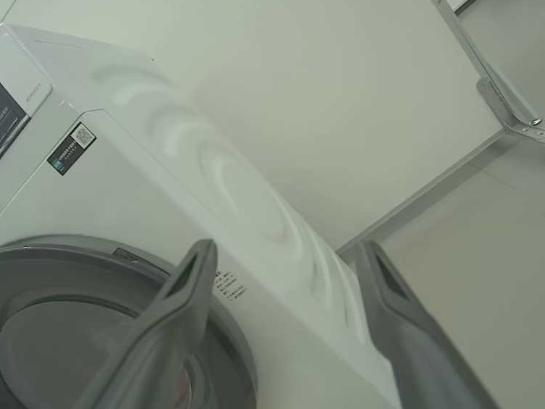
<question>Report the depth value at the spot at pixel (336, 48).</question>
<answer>0.904 m.</answer>
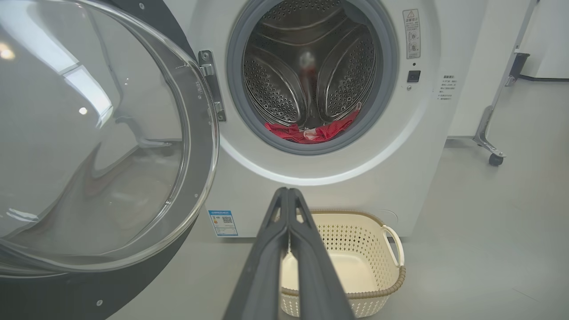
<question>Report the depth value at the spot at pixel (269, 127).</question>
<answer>0.486 m.</answer>
